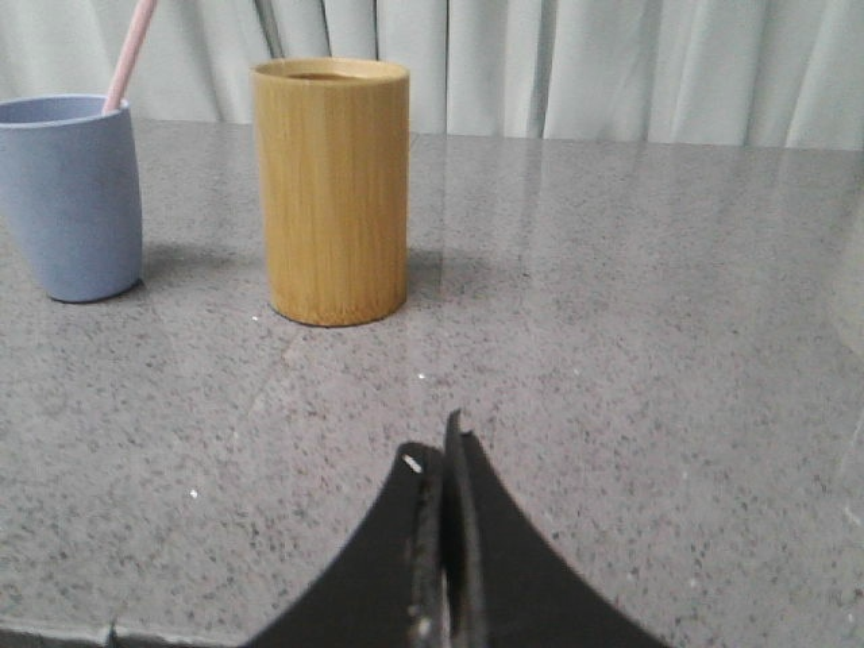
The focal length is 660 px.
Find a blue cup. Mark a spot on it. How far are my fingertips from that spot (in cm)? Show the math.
Where the fingertips would meet: at (444, 490), depth ≈ 11.7 cm
Blue cup: at (70, 196), depth ≈ 34.9 cm
Ahead = object depth − fingertip depth = 34.9 − 11.7 = 23.2 cm
Right of the fingertips ≈ -18.9 cm
Down from the fingertips ≈ -9.0 cm
Straight-line distance = √(ahead² + right² + down²) = √(23.2² + (-18.9)² + (-9.0)²) = 31.2 cm
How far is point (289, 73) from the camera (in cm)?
36.3
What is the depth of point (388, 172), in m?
0.338
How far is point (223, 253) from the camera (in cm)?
45.4
